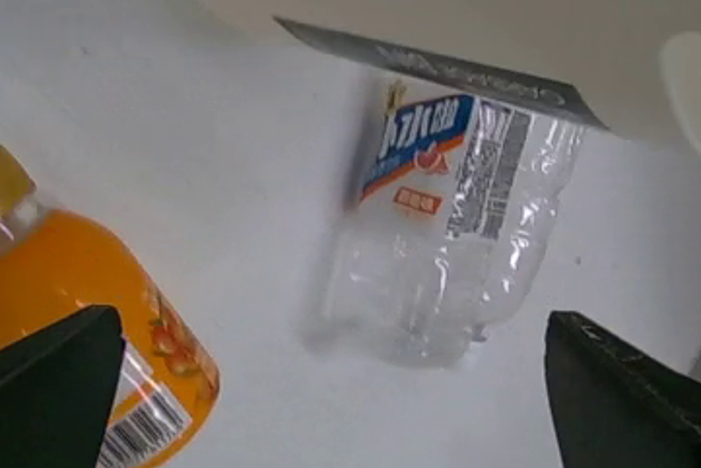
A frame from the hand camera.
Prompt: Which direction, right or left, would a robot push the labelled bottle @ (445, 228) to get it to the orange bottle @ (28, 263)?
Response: left

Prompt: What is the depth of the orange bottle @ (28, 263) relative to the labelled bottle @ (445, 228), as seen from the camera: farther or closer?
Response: closer

